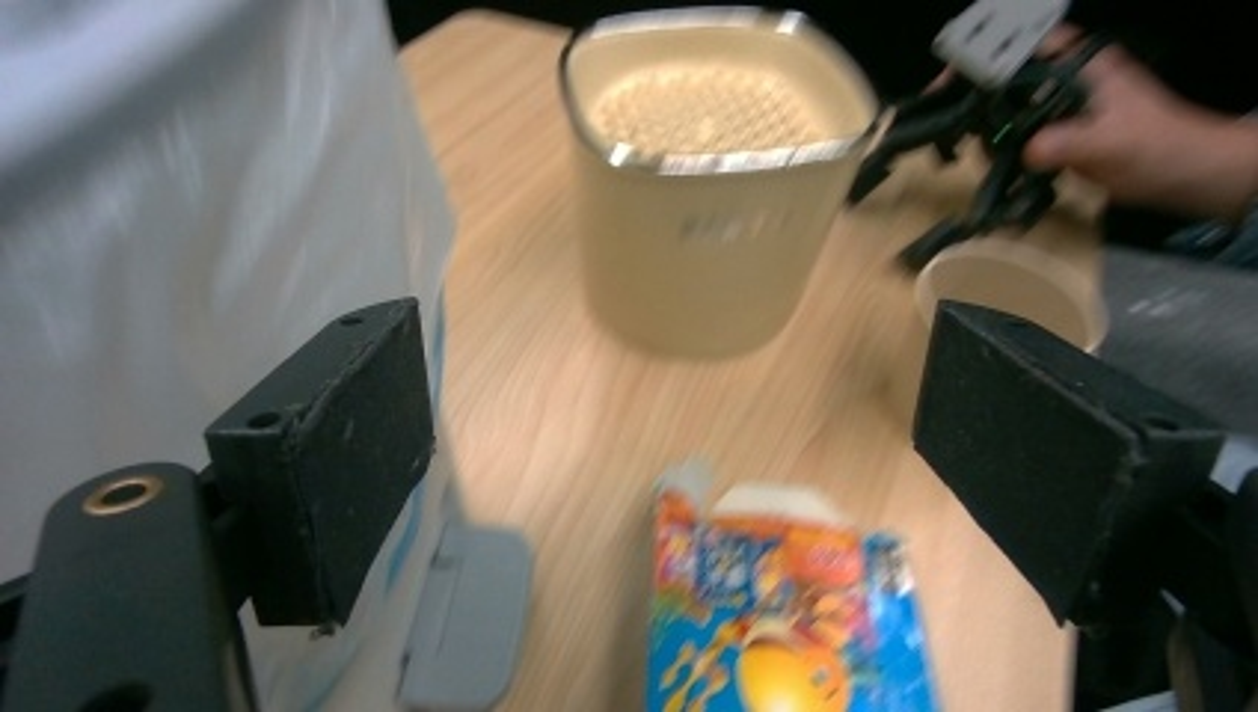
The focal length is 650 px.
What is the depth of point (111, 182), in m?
0.069
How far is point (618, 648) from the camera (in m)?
0.262
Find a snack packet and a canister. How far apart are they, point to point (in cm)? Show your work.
Snack packet: at (787, 609), depth: about 24.8 cm
Canister: at (713, 179), depth: about 26.3 cm
Gap in the image plane: about 17.2 cm
Depth gap = 26.3 - 24.8 = 1.5 cm
Total distance = sqrt(gap in the image plane^2 + depth gap^2) = sqrt(17.2^2 + 1.5^2) = 17.3 cm
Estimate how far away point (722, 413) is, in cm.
33.7
